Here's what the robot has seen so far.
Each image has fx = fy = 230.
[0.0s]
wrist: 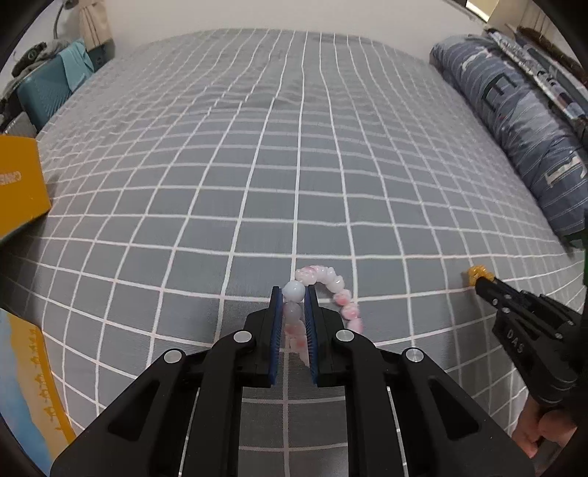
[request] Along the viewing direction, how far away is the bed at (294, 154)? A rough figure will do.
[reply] 26cm
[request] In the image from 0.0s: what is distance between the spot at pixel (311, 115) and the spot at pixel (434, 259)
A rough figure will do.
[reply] 28cm
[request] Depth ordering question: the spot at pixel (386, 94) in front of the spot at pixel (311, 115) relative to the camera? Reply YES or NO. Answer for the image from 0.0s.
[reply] NO
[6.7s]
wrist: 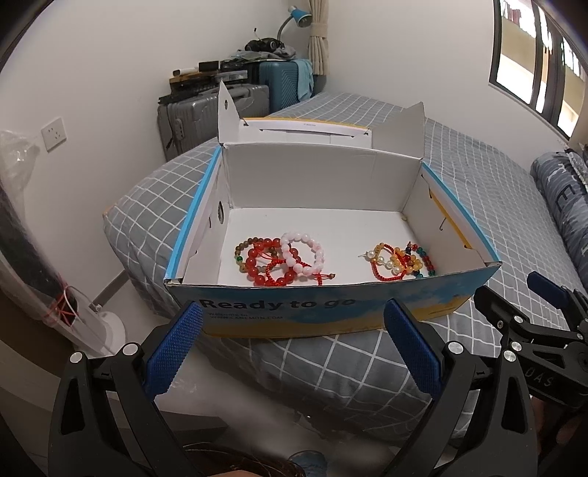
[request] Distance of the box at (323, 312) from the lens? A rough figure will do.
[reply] 19cm
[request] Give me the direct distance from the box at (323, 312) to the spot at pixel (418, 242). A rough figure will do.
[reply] 26cm
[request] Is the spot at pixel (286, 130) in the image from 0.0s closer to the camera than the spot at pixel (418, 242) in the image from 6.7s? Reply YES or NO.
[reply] YES
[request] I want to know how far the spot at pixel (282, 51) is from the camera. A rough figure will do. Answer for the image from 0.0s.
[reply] 49cm
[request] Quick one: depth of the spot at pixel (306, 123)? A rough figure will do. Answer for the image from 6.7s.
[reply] 51cm
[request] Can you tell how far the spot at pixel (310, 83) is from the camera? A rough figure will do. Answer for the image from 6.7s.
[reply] 106cm
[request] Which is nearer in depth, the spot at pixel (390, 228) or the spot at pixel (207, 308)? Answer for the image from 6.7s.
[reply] the spot at pixel (207, 308)
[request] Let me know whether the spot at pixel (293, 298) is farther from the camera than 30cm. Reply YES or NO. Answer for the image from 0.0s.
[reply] NO
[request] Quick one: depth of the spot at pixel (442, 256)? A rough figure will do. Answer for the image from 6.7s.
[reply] 29cm
